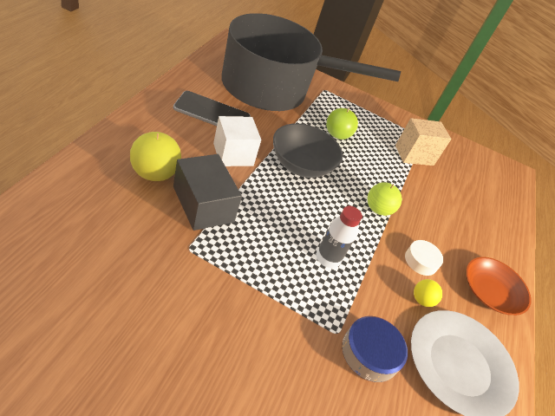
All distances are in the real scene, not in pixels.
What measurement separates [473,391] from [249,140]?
1.702 feet

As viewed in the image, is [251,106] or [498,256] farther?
[251,106]

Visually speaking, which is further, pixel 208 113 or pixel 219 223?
pixel 208 113

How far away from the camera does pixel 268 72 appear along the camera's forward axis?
3.086 feet

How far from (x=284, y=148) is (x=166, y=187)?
24.8cm

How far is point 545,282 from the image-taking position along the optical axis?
2.154m

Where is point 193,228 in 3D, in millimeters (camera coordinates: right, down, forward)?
(-129, 31, 734)

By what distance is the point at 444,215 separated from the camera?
0.922 m

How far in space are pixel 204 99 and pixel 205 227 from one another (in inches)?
13.21

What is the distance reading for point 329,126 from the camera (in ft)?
3.193

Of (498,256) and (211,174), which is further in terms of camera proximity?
(498,256)

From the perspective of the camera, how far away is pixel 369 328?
0.659 m

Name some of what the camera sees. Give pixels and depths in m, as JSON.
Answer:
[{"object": "can", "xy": [375, 348], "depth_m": 0.639}, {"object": "pot", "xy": [275, 77], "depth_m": 0.949}, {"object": "box", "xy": [206, 191], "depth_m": 0.714}, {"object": "block", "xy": [237, 140], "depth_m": 0.820}]

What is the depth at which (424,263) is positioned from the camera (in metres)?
0.790

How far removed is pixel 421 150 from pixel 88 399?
0.754m

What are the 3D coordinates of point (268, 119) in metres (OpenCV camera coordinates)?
(-0.019, -0.185, 0.988)

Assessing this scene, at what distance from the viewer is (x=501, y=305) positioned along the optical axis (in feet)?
2.606

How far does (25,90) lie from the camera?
214.0 centimetres
